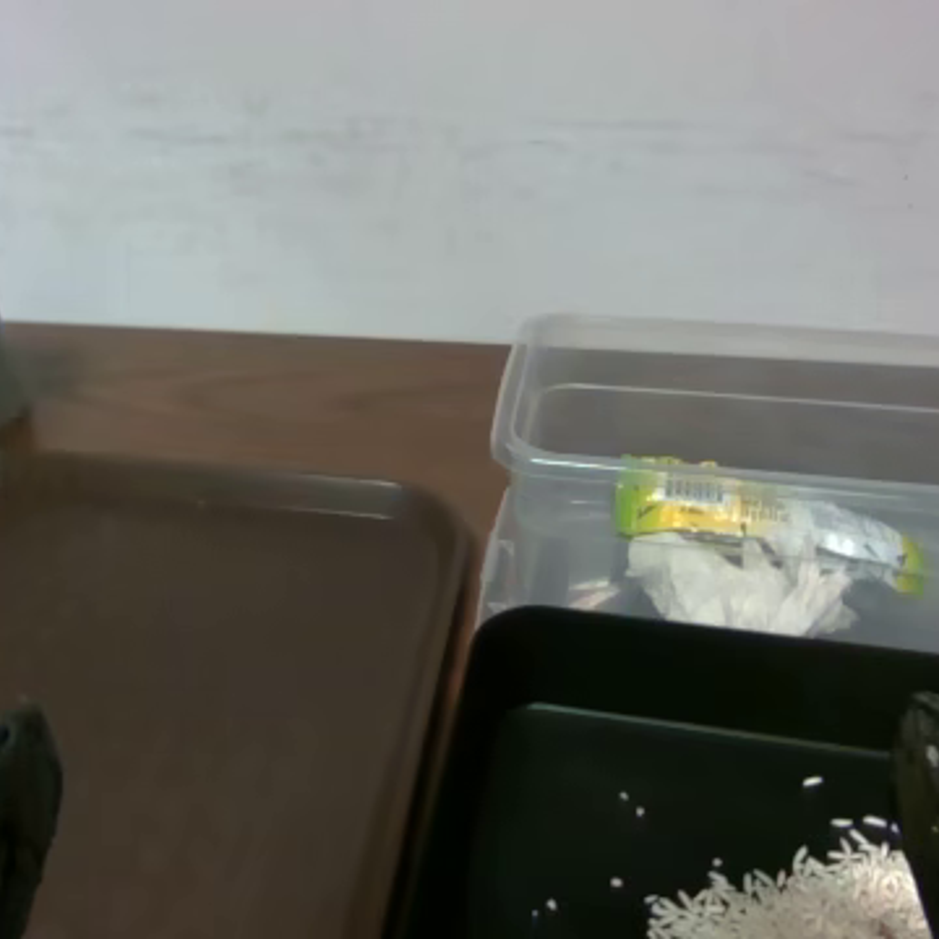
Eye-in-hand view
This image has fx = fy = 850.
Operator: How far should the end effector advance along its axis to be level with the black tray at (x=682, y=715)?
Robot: about 6.9 inches
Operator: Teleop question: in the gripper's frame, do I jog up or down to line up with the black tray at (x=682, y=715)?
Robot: down
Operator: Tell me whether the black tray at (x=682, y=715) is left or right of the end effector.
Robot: right
